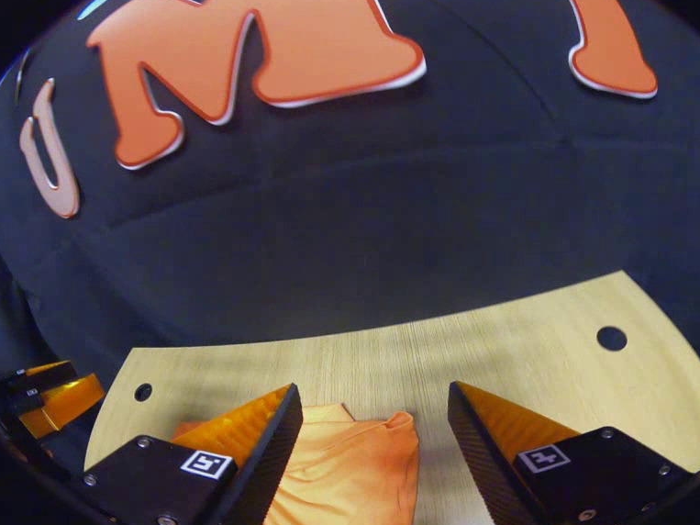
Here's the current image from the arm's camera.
The estimated distance from the shirt at (355, 479) to the point at (362, 255) is 29 centimetres.
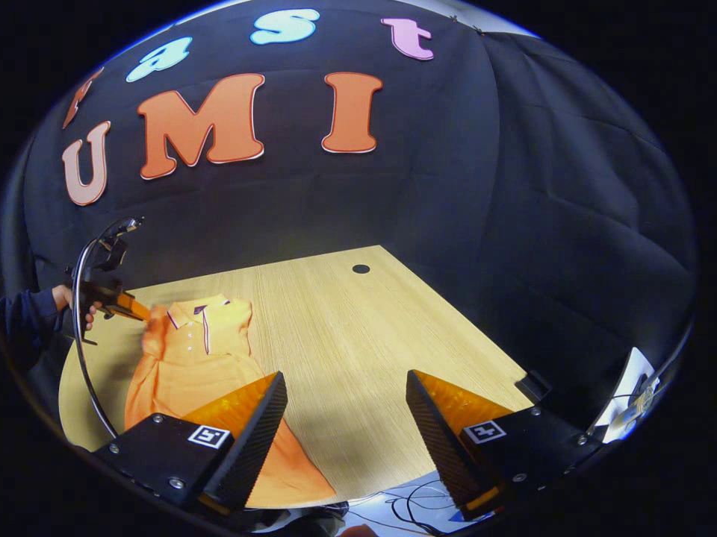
The estimated distance from the point at (354, 420) to the point at (276, 110) is 74 centimetres.
